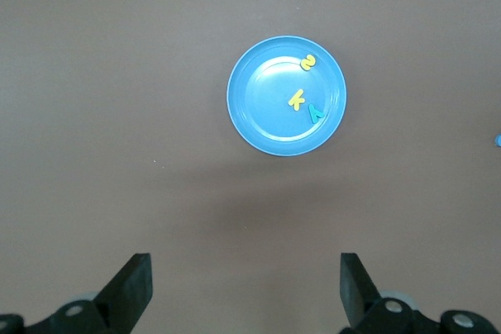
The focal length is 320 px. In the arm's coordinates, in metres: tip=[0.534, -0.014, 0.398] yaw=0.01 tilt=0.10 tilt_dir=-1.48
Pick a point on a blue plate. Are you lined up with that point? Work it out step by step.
Blue plate: pixel (285, 106)
Going straight down, the gripper lands at: (259, 133)
Error right in the picture ≈ 0.046 m
Error up in the picture ≈ 0.046 m
Picture right, in the arm's axes = (cos(yaw), sin(yaw)) = (cos(0.01), sin(0.01)) = (1.000, 0.010)
Picture up, in the arm's axes = (-sin(yaw), cos(yaw)) = (-0.010, 1.000)
Move = error right * picture right + error up * picture up = 0.046 * (1.000, 0.010) + 0.046 * (-0.010, 1.000) = (0.046, 0.046) m
Goal = tip + move = (0.534, -0.014) + (0.046, 0.046) = (0.580, 0.032) m
Distance to move = sqrt(0.046^2 + 0.046^2) = 0.065 m
Lined up (within 0.02 m)? 0.065 >= 0.02, so no
